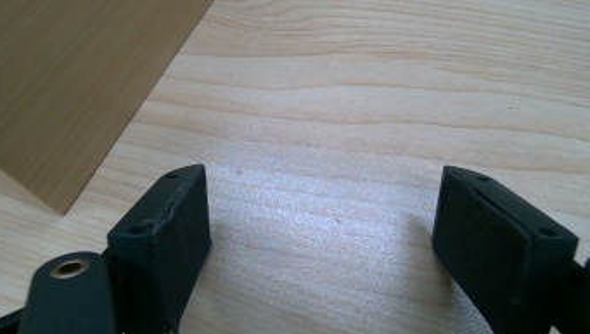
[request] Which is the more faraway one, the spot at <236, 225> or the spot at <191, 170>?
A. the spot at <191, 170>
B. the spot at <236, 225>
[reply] B
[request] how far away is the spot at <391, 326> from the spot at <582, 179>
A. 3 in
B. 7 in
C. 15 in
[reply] A
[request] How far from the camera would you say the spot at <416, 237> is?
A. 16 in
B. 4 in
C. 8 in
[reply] B
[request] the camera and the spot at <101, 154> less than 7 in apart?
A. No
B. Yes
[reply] B
